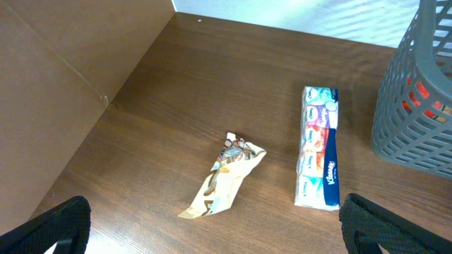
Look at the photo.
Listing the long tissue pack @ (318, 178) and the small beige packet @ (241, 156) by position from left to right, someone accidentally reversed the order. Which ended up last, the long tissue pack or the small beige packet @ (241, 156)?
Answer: the small beige packet
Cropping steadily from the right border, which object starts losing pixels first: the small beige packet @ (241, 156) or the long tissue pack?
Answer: the long tissue pack
